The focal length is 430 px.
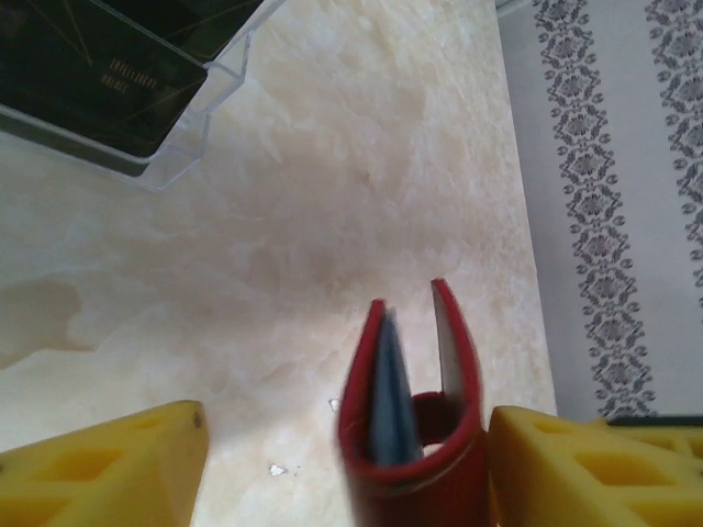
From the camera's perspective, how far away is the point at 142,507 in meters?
0.068

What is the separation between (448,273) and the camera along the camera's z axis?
1.258 feet

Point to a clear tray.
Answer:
(181,154)

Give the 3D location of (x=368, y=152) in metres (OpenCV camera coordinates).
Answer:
(0.017, -0.083, 0.311)

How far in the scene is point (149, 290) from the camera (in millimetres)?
174

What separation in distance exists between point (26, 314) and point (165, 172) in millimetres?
77

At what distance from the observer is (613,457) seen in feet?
0.231

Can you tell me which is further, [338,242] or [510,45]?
[510,45]

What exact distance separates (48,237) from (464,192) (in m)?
0.370

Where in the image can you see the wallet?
[456, 362]

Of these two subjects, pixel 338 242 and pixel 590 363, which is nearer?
pixel 338 242

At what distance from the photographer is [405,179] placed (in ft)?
1.142

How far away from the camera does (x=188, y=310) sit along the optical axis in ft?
0.609

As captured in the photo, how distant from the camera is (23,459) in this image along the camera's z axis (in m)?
0.065

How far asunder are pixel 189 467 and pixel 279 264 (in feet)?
0.490

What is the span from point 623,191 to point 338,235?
0.502 meters

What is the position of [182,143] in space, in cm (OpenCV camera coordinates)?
(-7.3, -5.6, 19.5)

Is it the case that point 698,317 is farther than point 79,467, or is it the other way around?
point 698,317

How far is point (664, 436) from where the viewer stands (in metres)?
0.111
